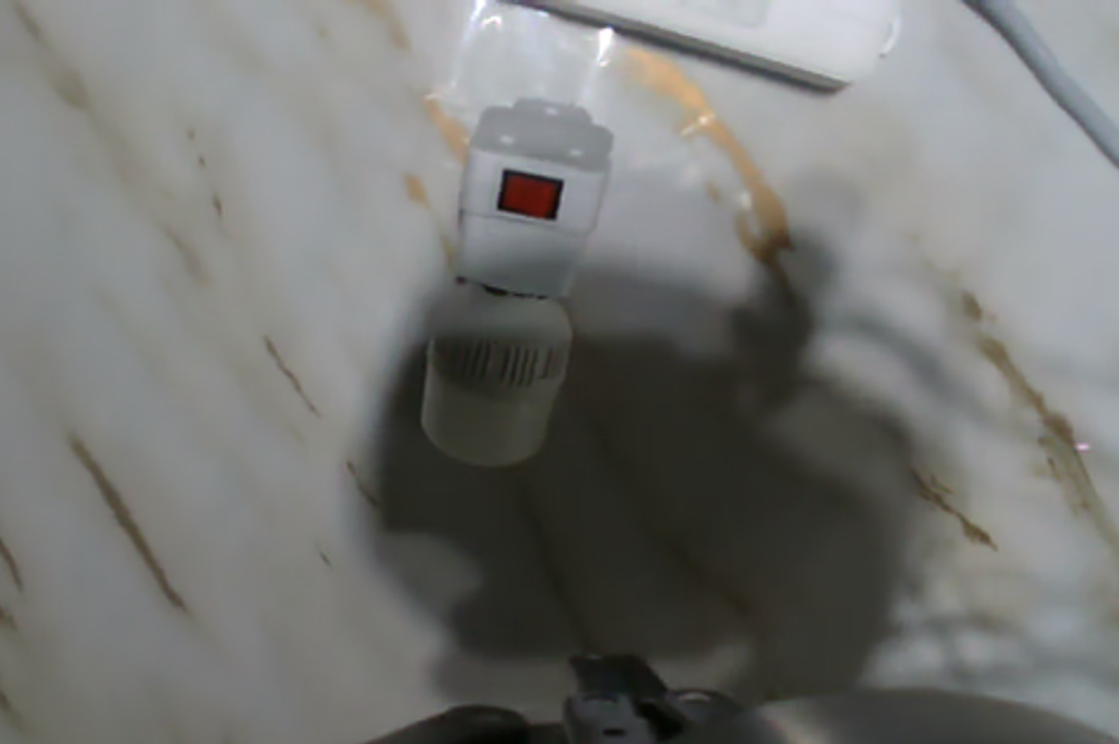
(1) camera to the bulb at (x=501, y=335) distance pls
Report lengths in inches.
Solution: 14.0
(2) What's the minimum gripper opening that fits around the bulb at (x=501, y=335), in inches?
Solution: 1.8
